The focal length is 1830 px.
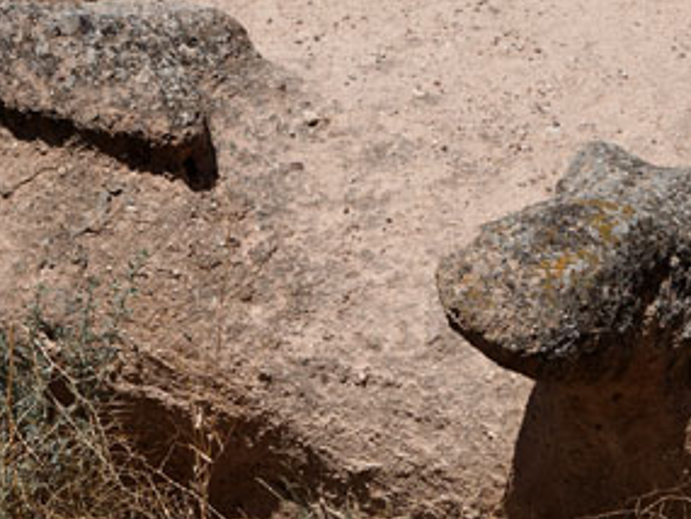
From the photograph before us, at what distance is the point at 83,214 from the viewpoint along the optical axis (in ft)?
16.5

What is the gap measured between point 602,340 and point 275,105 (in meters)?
1.44

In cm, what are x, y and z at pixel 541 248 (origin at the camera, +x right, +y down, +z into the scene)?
(46, -3, 431)

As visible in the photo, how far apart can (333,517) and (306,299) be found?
64cm

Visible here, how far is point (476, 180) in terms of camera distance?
17.2 feet

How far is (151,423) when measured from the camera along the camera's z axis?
5.23 m

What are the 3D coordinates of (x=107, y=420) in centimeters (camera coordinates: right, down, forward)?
(-67, 46, 520)

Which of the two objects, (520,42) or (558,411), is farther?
(520,42)

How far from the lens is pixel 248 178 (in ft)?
16.9

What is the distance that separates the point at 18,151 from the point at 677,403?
192 centimetres

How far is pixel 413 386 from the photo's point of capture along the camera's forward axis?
4.92 meters

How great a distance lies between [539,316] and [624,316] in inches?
9.6

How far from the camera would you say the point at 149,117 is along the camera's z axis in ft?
16.5

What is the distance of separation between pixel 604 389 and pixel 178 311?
1217mm

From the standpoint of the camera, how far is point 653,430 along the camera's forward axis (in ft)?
15.6

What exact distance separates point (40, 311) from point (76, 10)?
862 mm

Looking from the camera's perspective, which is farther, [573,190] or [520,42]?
[520,42]

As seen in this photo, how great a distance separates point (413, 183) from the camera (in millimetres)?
5233

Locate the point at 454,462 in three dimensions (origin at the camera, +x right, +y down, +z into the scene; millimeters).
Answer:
(292, 541, 4904)

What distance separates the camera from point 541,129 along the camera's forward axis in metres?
5.44
